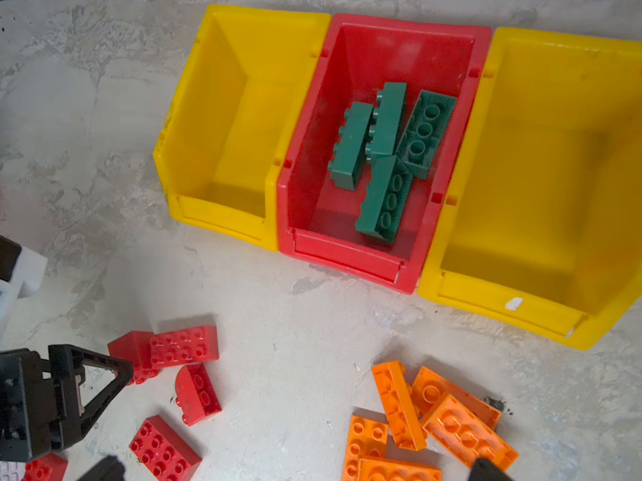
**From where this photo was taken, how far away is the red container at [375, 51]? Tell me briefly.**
Measured from the camera, the red container at [375, 51] is 286mm away.

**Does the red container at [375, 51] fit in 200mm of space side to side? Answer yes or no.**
Yes

